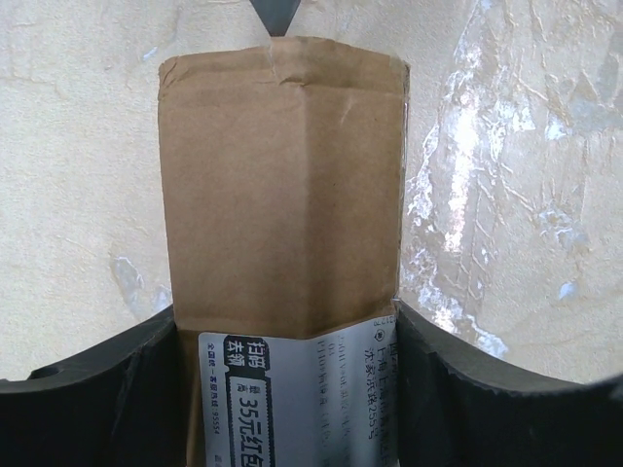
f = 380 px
Pixel column 318, row 289 has a depth from the camera of 94 millimetres.
The distance between the lens and pixel column 323, row 293 is 95 millimetres.
Along the camera's viewing axis, pixel column 468, row 352 is 87 millimetres out.
From the camera, pixel column 443, row 237 is more distant than pixel column 339, row 203 by 89 millimetres.
The range from the camera to pixel column 310, row 220 is 92 millimetres.
Looking through the camera, pixel column 449, row 70 is about 180 millimetres away.
